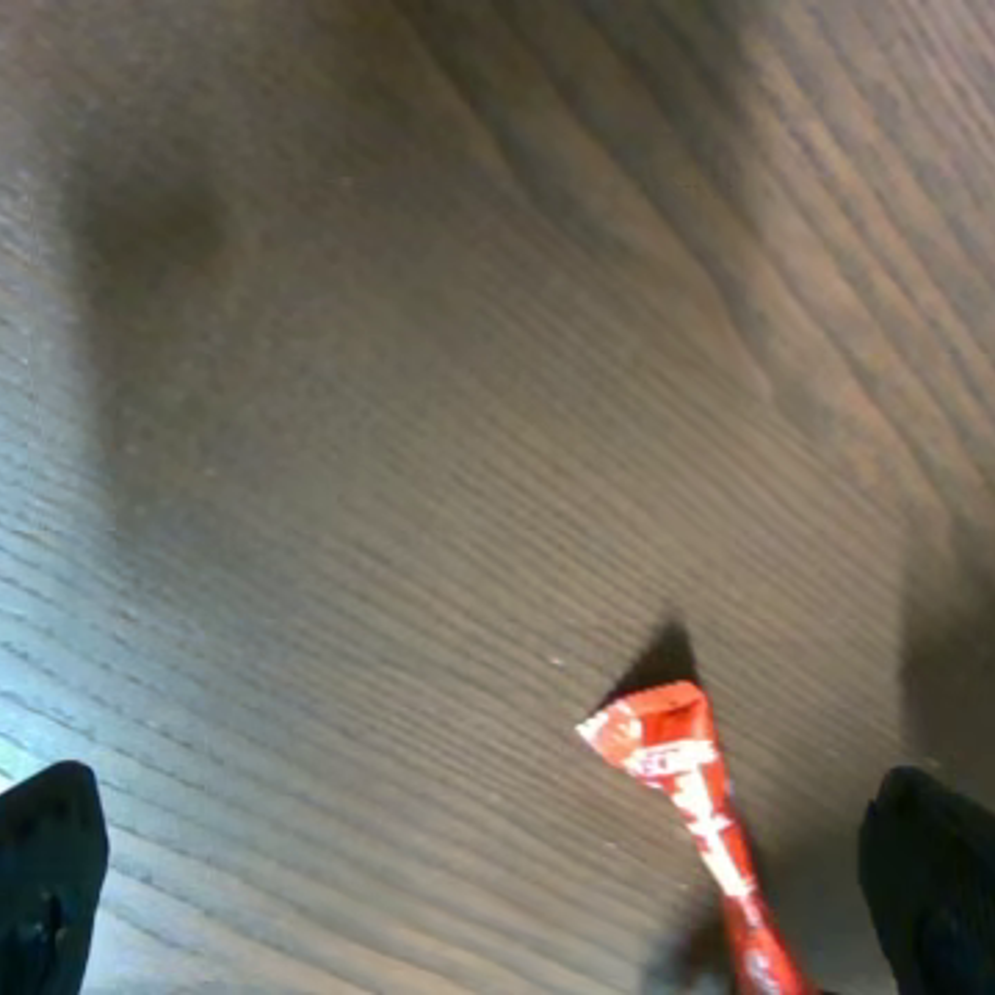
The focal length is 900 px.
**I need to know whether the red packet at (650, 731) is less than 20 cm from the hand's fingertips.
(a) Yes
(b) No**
a

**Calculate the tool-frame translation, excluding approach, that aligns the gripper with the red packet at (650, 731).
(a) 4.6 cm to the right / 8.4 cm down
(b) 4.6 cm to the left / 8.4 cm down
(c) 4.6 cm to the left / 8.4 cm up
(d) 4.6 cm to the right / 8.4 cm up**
a

